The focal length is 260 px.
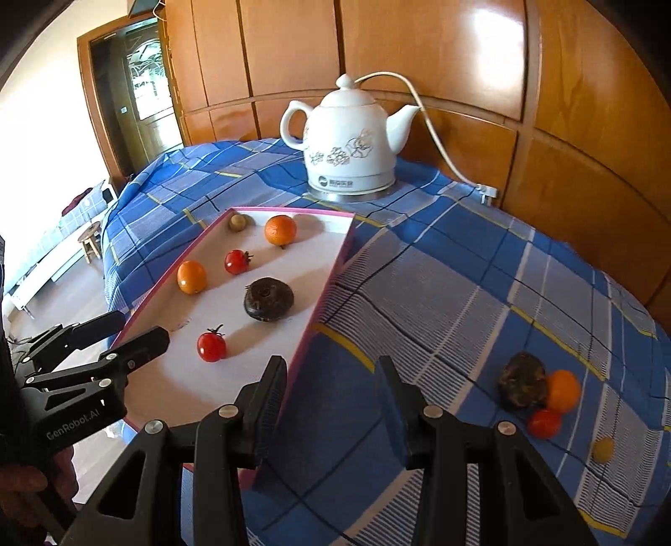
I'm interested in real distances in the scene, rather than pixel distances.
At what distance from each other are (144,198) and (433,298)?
743 mm

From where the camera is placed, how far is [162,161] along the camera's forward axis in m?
0.658

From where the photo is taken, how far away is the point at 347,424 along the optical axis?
0.170 meters

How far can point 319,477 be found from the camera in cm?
14.4

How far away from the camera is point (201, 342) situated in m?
0.195

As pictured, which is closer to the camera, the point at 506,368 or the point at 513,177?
the point at 506,368

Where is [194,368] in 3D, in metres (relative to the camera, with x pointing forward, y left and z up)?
(0.205, 0.124, -0.069)

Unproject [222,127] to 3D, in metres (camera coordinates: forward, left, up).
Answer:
(0.842, 0.451, 0.690)

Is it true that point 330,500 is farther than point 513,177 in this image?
No

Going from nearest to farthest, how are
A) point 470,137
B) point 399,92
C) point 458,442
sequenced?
point 458,442
point 470,137
point 399,92

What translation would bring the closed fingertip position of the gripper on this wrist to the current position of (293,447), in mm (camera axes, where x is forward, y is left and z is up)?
(30, 27, -73)

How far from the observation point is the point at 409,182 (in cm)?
41.9

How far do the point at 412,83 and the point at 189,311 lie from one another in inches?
20.32

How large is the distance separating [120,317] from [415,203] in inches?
15.82

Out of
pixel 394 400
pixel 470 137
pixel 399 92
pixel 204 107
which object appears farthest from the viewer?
pixel 204 107

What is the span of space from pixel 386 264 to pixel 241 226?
20.8 centimetres

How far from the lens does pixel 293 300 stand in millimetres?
236

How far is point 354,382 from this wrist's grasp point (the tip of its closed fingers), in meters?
0.073

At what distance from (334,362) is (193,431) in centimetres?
14.5

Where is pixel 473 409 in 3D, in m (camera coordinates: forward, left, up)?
(0.170, -0.115, -0.093)

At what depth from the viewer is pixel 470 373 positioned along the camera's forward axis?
19.1cm

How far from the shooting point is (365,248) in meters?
0.294

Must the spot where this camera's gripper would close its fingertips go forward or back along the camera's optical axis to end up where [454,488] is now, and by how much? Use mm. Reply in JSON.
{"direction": "back", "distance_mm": 85}

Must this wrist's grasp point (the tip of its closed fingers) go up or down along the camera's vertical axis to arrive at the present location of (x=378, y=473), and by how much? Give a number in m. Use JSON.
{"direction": "down", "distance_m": 0.087}

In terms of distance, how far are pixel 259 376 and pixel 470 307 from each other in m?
0.211

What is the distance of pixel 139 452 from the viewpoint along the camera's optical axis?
0.049 metres
